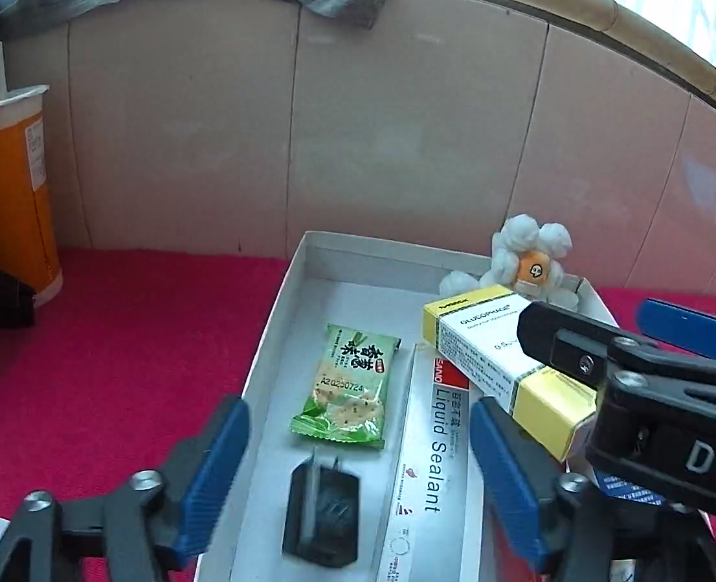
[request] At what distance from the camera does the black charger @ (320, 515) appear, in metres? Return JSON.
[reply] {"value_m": 0.149}
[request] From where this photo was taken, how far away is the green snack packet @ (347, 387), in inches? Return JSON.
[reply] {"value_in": 8.6}
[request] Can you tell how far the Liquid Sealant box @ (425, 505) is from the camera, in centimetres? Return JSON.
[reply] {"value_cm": 14.8}
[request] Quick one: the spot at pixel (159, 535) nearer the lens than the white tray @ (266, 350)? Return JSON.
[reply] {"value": true}
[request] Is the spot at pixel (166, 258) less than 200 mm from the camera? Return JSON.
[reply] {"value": false}
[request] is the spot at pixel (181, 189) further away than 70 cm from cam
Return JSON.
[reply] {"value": false}
